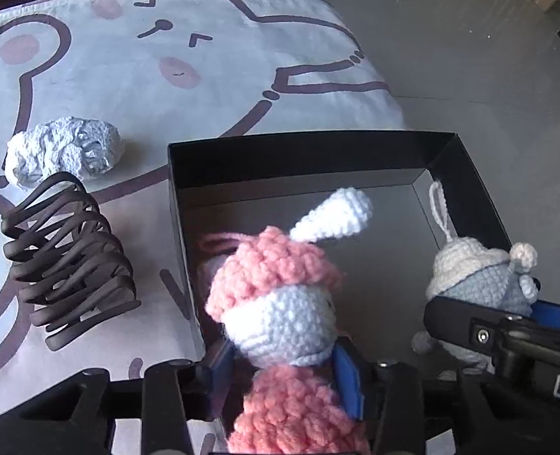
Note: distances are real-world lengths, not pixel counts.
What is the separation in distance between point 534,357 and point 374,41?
0.761 metres

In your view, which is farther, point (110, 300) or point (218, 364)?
point (110, 300)

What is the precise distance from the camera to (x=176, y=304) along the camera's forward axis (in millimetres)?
226

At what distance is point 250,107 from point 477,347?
25.2cm

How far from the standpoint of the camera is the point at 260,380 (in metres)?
0.124

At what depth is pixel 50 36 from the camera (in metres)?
0.308

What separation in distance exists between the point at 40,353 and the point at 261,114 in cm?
23.9

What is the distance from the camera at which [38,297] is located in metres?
0.168

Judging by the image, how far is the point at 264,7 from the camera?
1.270 ft

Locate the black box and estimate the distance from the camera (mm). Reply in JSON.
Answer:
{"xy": [311, 156], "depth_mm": 241}

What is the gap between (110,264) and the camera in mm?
185

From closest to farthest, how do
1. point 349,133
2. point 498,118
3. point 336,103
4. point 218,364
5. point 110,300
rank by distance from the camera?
1. point 218,364
2. point 110,300
3. point 349,133
4. point 336,103
5. point 498,118

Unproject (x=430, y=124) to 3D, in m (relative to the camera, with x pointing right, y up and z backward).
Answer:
(0.261, 0.183, -0.631)

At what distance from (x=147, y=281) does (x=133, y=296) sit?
4.4 centimetres

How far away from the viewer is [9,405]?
17.2 centimetres

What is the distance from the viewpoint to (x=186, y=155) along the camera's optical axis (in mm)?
203

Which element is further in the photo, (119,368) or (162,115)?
(162,115)

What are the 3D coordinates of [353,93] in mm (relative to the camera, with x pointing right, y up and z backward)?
(69, 128, -351)
